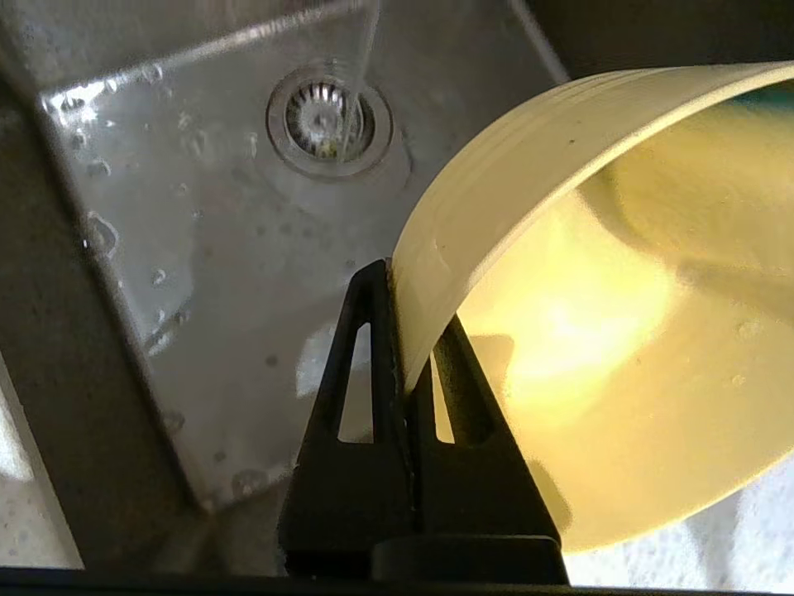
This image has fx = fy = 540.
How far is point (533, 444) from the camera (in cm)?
16.5
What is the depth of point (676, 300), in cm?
16.1
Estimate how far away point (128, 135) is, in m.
0.487
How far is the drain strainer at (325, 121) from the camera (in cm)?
51.4
